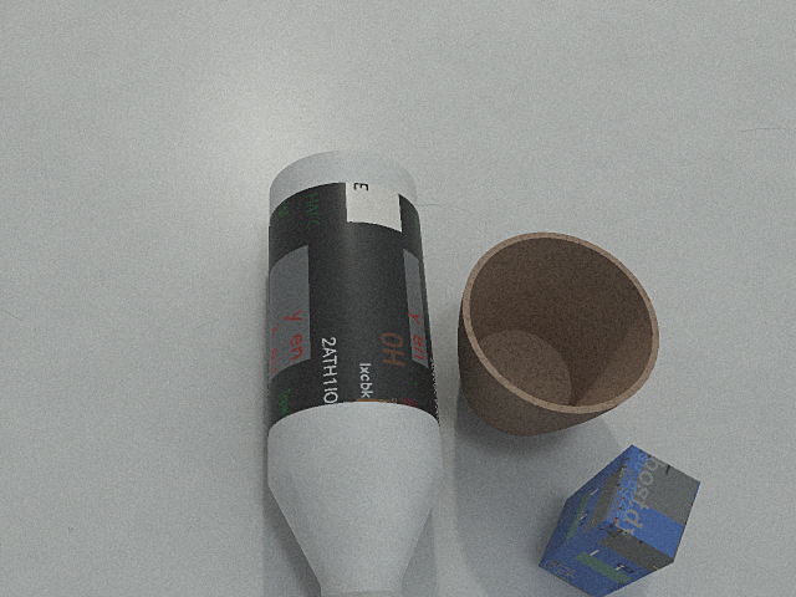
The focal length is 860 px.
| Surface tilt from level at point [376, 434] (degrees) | 5 |
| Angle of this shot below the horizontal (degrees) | 60 |
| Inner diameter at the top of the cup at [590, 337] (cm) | 6.8 |
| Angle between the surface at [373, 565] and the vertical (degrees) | 62 |
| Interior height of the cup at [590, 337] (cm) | 5.4 |
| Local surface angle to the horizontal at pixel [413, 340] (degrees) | 40 |
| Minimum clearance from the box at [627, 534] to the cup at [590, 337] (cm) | 1.5 |
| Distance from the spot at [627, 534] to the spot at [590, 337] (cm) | 10.1 |
